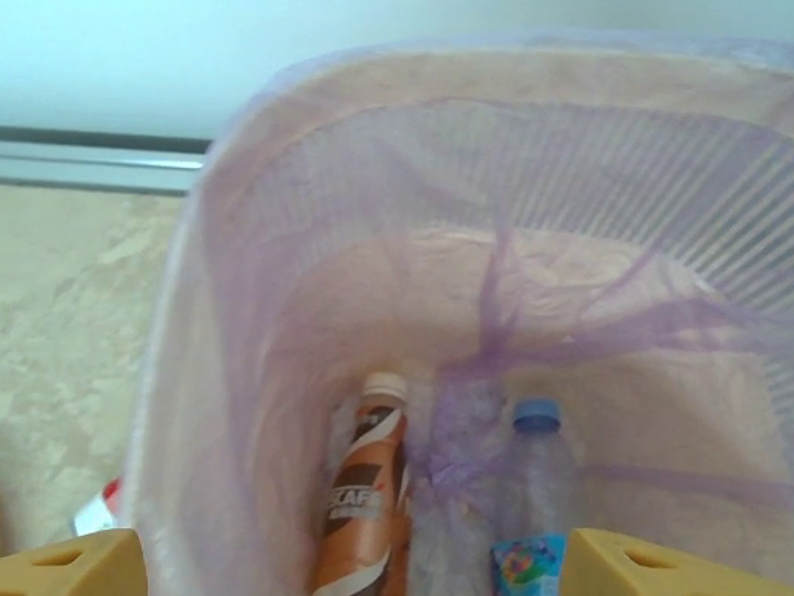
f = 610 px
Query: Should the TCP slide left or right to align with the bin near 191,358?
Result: left
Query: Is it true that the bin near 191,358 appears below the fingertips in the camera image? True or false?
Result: false
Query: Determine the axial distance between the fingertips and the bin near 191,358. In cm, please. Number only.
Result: 8.8
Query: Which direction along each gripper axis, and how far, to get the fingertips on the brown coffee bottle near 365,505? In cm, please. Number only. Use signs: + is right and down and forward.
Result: 0.7, 19.7, 22.9
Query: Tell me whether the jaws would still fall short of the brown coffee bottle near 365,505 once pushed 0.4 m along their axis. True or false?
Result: false
